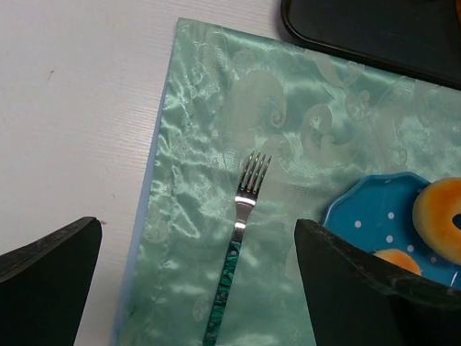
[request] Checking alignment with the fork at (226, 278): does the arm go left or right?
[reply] The answer is right.
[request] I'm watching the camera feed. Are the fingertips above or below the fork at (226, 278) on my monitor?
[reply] The fingertips appear above the fork at (226, 278) in the camera image.
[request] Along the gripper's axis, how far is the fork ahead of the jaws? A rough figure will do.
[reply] 9 centimetres along the approach axis.
